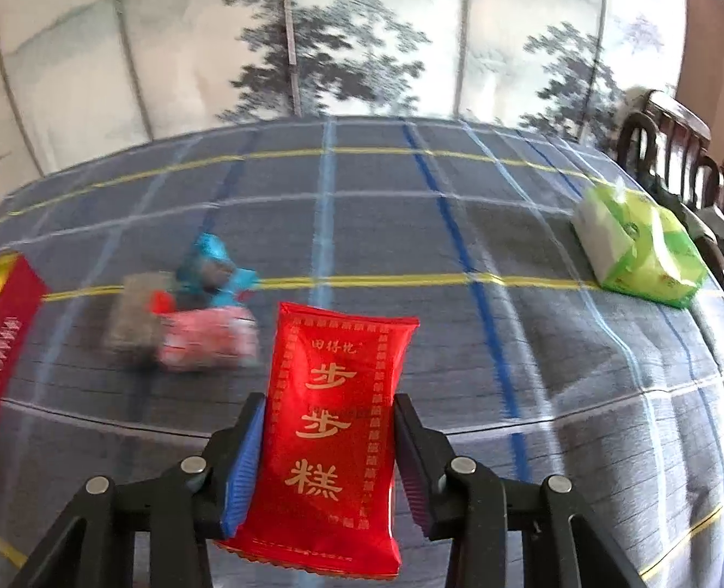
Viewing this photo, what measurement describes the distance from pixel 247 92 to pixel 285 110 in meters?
0.125

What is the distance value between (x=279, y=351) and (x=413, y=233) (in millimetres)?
172

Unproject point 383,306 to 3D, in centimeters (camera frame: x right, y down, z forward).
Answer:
(1.4, 0.8, 21.0)

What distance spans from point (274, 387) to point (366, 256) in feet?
0.476

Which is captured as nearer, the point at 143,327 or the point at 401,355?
the point at 401,355

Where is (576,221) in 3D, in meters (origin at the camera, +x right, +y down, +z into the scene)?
(0.213, -0.074, 0.277)

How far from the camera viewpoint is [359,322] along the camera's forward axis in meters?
0.134

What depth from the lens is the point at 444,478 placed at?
0.237 ft

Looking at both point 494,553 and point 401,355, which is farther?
point 401,355

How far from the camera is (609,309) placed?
0.708 feet

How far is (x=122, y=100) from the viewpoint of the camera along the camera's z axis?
28.05 inches

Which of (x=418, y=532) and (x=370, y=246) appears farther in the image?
(x=370, y=246)

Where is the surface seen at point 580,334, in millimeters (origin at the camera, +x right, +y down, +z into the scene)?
(154, 25, 198)

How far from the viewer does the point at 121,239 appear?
258 mm

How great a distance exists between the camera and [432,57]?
785mm

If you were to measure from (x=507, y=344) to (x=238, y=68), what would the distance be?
3.102 feet

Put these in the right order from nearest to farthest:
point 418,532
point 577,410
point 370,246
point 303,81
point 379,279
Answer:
point 418,532
point 577,410
point 379,279
point 370,246
point 303,81

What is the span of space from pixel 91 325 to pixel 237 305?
12.5 cm

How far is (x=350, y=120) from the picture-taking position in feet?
1.483

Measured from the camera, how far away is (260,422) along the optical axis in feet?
0.323

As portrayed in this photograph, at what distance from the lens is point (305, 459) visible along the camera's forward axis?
97 millimetres

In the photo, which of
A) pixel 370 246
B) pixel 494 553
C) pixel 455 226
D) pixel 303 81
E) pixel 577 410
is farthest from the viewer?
pixel 303 81

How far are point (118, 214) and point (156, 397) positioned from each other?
249mm
